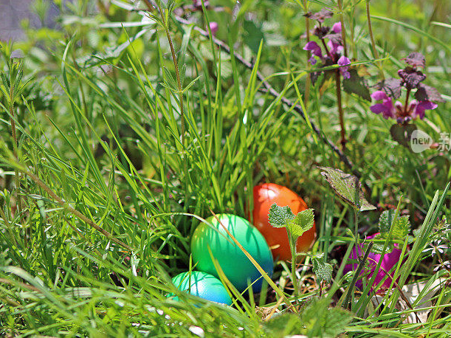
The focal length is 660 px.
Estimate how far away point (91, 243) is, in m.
0.356
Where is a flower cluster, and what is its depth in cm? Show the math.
Pixel: (410, 85)
Edges: (386, 118), (424, 60)
Size in pixels = √((424 − 386)² + (118 − 60)²) = 69 px
True size ≈ 4.3 cm
Depth = focal length × true size ÷ size in pixels = 660 × 4.3 ÷ 69 = 41.1 cm
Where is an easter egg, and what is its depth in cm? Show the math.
Pixel: (231, 251)
Edges: (196, 228), (270, 274)
Size in pixels = √((270 − 196)² + (274 − 228)²) = 87 px
True size ≈ 5.0 cm
Depth = focal length × true size ÷ size in pixels = 660 × 5.0 ÷ 87 = 37.9 cm
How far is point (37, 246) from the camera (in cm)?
36.6
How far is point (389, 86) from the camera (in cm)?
40.8
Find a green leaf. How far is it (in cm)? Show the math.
Pixel: (347, 187)
Edges: (321, 167), (375, 209)
Size in pixels = √((375 − 321)² + (209 − 167)²) = 68 px
True size ≈ 3.8 cm
Depth = focal length × true size ÷ size in pixels = 660 × 3.8 ÷ 68 = 36.9 cm
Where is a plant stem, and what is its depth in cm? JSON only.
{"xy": [345, 49], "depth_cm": 40.9}
